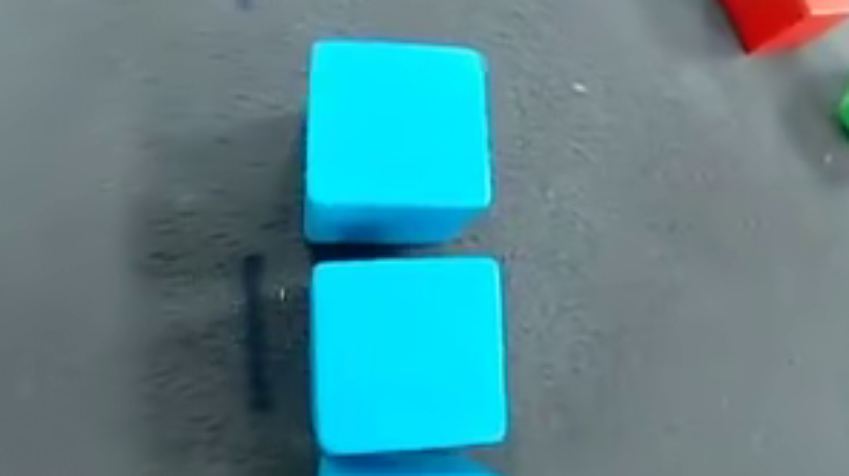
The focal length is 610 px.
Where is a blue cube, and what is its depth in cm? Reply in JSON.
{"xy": [397, 121], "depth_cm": 9.6}
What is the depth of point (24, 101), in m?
0.113
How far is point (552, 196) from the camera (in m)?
0.132
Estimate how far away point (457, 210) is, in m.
0.098
